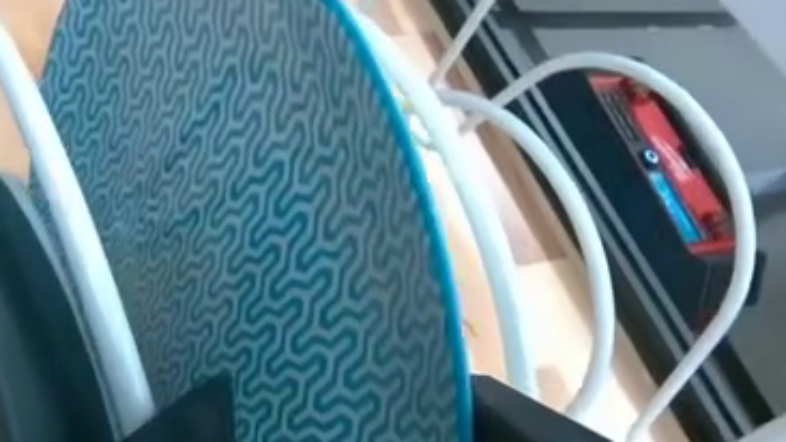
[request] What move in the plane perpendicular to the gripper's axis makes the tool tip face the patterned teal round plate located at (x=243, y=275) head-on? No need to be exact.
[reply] 20 millimeters left and 19 millimeters up
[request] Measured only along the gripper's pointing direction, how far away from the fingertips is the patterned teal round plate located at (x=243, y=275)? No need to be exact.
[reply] Approx. 7 millimeters
